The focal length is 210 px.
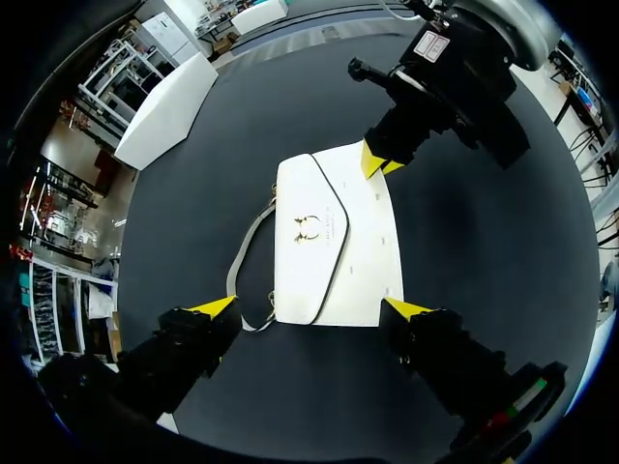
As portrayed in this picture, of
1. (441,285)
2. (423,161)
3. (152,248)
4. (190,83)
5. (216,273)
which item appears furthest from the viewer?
(190,83)

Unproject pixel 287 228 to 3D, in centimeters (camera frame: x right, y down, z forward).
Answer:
(-2.4, -0.2, 22.7)

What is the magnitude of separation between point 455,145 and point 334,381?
0.381m

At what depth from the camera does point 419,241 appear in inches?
8.93

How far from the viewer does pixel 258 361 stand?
9.53 inches

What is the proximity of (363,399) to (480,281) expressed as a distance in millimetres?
210

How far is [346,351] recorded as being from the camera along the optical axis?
21.5cm

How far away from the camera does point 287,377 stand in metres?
0.224

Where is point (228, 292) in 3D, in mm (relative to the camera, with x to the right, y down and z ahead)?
(-122, 94, 284)

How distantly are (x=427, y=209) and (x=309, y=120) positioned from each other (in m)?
0.252

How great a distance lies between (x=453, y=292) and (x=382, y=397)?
6.26 inches

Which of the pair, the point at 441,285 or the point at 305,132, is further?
the point at 305,132

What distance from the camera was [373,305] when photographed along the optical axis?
0.568 feet

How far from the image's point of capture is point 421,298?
20.8 cm

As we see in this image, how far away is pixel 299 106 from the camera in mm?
358

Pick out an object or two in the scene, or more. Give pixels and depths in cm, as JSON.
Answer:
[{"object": "small metal clasp", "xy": [308, 227], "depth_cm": 21.7}, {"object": "grey strap", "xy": [232, 277], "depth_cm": 28.9}]

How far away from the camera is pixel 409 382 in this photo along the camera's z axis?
0.178 meters

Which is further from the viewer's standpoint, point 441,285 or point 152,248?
point 152,248
